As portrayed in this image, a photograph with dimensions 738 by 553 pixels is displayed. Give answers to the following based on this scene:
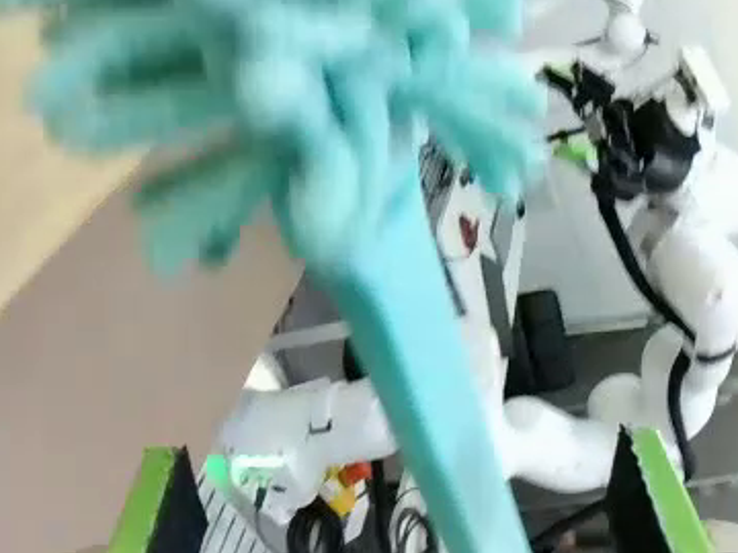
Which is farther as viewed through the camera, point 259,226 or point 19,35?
point 259,226

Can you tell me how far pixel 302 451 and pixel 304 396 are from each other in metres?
0.077

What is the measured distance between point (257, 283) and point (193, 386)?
0.661 ft

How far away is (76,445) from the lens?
0.620 m

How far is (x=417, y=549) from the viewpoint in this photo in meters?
1.322

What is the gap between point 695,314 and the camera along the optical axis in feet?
2.489

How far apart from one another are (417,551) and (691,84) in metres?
0.982

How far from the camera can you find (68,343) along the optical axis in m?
0.637

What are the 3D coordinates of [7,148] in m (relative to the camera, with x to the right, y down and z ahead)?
(-0.104, -0.036, 0.194)

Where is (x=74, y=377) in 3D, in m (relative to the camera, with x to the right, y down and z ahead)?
(-0.265, 0.091, 0.633)

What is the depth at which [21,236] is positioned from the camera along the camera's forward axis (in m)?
0.195

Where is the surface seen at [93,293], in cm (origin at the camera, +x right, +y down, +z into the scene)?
(-26.2, 1.7, 67.6)

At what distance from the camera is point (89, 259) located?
2.234 feet

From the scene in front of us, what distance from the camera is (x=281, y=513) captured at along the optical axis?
43.57 inches

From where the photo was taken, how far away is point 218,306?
34.17 inches

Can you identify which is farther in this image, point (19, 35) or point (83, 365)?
point (83, 365)

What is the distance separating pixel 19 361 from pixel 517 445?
0.639 m

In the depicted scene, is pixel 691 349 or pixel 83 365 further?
pixel 691 349

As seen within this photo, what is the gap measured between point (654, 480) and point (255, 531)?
103.3cm

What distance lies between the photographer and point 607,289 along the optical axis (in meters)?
3.737

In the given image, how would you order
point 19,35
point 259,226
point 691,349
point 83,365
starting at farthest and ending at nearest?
point 259,226, point 691,349, point 83,365, point 19,35

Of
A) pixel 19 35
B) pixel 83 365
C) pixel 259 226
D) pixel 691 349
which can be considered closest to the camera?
pixel 19 35

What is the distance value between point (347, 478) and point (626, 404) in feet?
1.534
